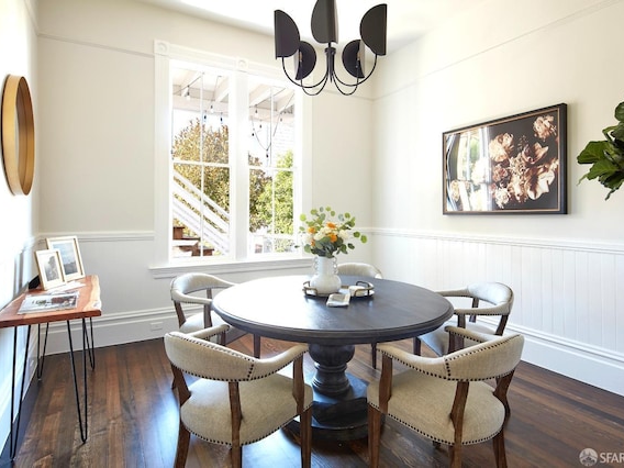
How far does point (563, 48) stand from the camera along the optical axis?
2.96 m

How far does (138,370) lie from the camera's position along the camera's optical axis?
291 centimetres

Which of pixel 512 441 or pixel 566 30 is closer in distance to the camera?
pixel 512 441

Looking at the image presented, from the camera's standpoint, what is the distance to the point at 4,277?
6.82ft

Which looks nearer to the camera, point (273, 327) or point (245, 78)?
point (273, 327)

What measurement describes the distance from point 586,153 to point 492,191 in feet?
4.52

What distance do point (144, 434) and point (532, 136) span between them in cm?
359

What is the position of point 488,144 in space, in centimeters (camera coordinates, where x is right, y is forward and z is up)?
(166, 350, 84)

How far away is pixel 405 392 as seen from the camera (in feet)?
5.35

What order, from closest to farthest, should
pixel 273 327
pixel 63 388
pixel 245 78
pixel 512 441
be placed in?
pixel 273 327
pixel 512 441
pixel 63 388
pixel 245 78

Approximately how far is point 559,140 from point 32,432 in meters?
4.12

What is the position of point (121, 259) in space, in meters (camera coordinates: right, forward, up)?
(-1.84, 3.48, -0.25)

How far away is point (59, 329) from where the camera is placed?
3202 millimetres

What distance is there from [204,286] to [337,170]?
2.57 m

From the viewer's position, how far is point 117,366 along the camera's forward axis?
2977mm

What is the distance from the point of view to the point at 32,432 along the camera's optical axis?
2.06 meters

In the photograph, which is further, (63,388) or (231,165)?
(231,165)

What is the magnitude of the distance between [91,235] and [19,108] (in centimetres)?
121

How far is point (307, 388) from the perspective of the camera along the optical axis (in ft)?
5.63

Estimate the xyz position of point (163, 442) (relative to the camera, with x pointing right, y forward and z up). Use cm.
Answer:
(-83, 201, -115)

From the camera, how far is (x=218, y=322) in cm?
262

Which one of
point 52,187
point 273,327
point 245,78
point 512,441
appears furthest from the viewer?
point 245,78

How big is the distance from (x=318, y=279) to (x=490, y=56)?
2816 mm
